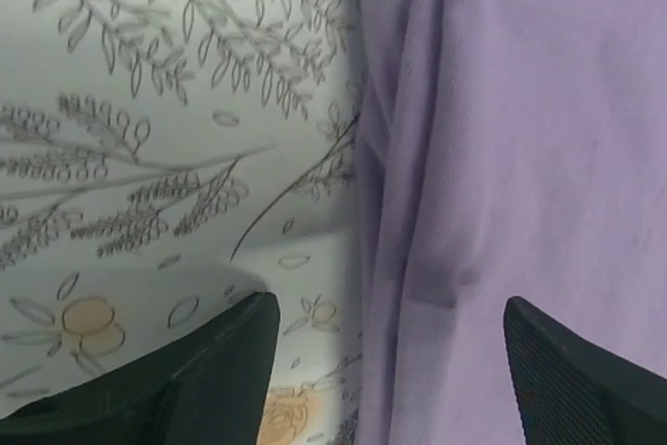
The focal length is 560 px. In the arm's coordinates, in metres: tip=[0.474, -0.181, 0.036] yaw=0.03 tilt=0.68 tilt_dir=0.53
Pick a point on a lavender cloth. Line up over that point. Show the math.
Lavender cloth: at (611, 70)
Where the gripper would land: (383, 302)
Gap right in the image: about 0.069 m
Gap up in the image: about 0.054 m
Image right, in the arm's axes = (cos(yaw), sin(yaw)) = (cos(0.03), sin(0.03)) = (1.000, 0.030)
Image up, in the arm's axes = (-sin(yaw), cos(yaw)) = (-0.030, 1.000)
Move = gap right * image right + gap up * image up = 0.069 * (1.000, 0.030) + 0.054 * (-0.030, 1.000) = (0.067, 0.056) m
New position = tip + move = (0.474, -0.181) + (0.067, 0.056) = (0.541, -0.125) m
Length of the move = sqrt(0.067^2 + 0.056^2) = 0.087 m
Already lined up (within 0.02 m)? 0.087 >= 0.02, so no
